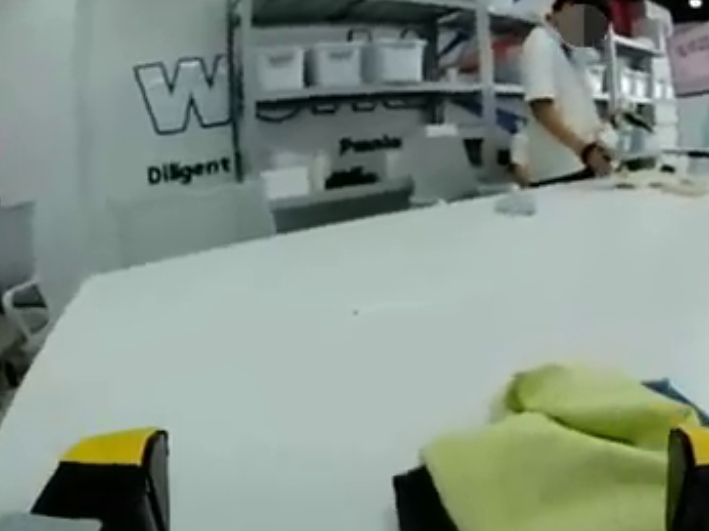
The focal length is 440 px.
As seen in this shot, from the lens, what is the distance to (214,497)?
0.27 m

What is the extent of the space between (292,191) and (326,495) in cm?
202.8

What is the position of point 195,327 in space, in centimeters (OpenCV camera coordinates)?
(-22.9, 8.8, 59.1)

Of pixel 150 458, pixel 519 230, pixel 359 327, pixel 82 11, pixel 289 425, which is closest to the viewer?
pixel 150 458

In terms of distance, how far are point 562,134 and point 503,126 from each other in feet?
5.62

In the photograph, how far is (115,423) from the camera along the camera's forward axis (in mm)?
367

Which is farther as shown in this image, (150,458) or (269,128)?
(269,128)

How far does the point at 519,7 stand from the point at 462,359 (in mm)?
4307

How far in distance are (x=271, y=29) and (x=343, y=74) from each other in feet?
2.49

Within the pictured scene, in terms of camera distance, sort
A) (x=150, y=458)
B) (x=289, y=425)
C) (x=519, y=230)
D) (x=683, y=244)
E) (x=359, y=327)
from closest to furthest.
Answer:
1. (x=150, y=458)
2. (x=289, y=425)
3. (x=359, y=327)
4. (x=683, y=244)
5. (x=519, y=230)

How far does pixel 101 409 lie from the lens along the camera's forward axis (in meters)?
0.39

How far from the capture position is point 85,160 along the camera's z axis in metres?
2.12

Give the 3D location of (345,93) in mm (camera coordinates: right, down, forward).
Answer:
(-68, -923, 2222)

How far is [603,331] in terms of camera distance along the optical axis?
0.42 meters

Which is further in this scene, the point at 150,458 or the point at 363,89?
the point at 363,89

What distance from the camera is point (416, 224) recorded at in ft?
3.50

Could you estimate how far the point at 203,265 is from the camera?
3.035ft

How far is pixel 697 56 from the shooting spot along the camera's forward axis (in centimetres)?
148.2

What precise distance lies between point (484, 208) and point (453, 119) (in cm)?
224.2

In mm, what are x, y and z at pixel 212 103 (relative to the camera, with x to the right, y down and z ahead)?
(-917, -988, 2491)

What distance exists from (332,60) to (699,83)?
1.97 m

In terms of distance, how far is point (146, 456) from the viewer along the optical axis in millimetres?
86
